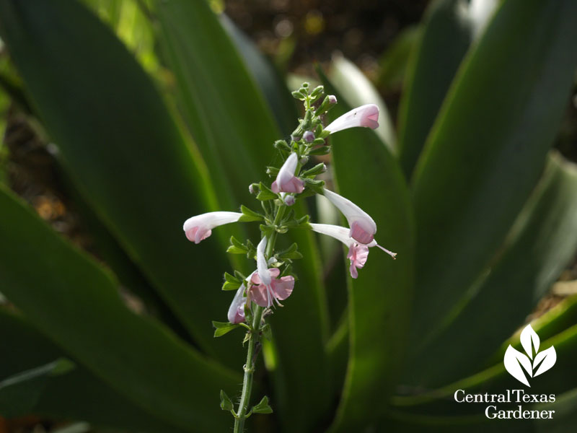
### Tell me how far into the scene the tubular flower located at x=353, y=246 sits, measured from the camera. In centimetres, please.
31.5

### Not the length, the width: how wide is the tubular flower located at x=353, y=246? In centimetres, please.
1.1

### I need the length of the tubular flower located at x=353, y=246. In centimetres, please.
3.0

